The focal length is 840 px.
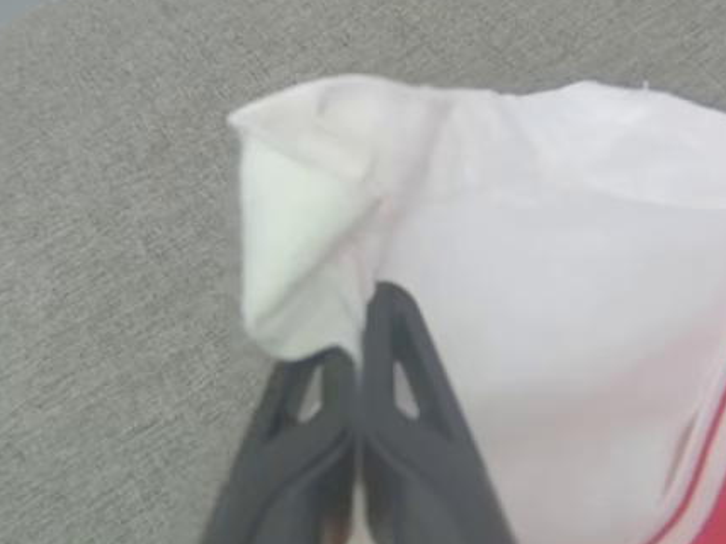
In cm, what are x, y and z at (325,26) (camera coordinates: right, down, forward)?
(-1.1, -7.6, 25.5)

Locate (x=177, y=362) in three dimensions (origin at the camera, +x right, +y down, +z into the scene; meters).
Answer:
(-0.046, 0.023, 0.210)

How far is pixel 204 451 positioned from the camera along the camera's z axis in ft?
0.657

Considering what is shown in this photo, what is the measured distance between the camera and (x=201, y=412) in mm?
204

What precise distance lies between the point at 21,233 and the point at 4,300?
0.020 m

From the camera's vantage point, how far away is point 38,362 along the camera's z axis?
0.704ft

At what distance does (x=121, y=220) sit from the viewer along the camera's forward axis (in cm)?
23.0

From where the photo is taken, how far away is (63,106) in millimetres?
253

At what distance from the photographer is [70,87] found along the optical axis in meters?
0.256

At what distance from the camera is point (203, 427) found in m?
0.203

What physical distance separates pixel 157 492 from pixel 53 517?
0.025m

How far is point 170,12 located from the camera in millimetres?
266

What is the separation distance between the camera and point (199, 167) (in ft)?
0.772

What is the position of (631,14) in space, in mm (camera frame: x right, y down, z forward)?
(82, -79, 247)
